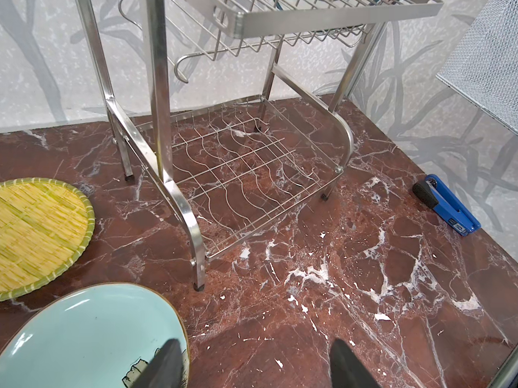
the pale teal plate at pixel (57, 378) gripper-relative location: 8.6in to the left; 7.5in down; 4.4in forward
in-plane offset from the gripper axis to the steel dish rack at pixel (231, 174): 2.0in to the left; 3.4in down
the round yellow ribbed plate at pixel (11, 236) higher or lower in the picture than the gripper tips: higher
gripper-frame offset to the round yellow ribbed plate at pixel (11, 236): 13.3in to the left; 3.9in down; 9.5in forward
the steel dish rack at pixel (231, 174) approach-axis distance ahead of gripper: 17.1in
